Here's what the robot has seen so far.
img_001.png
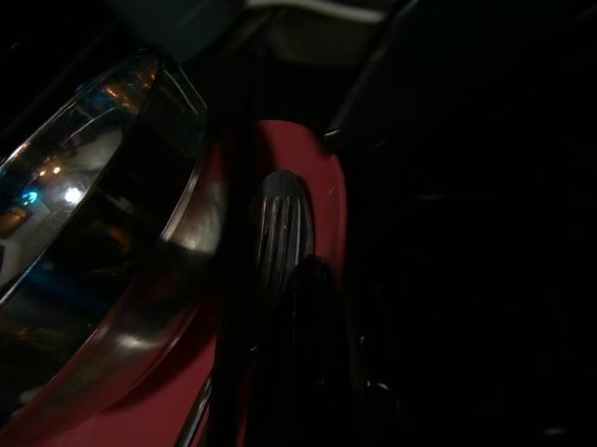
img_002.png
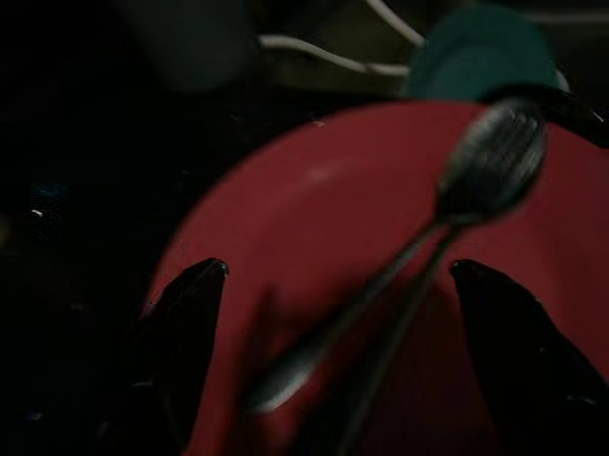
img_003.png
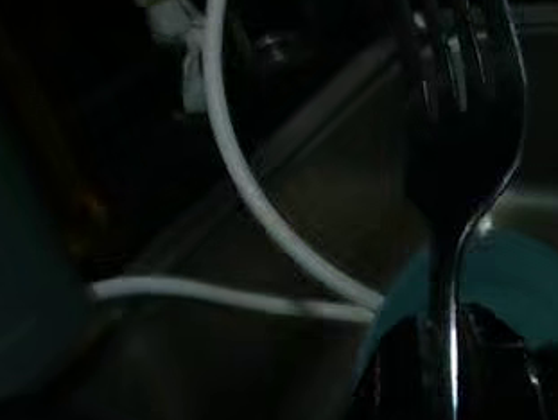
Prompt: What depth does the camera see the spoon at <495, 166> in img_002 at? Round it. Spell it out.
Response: fifteen centimetres

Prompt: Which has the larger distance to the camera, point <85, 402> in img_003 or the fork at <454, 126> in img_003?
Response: point <85, 402> in img_003

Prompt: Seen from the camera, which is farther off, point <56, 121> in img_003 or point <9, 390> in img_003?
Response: point <56, 121> in img_003

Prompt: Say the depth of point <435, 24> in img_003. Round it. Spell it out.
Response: twelve centimetres

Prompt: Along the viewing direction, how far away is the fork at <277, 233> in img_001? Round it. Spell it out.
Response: twelve centimetres

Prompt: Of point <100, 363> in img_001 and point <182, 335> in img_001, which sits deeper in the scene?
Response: point <182, 335> in img_001

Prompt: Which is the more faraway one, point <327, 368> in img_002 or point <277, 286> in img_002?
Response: point <277, 286> in img_002

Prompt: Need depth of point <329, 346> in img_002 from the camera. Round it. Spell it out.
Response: fourteen centimetres

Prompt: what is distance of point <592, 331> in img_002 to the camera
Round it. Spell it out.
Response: twelve centimetres

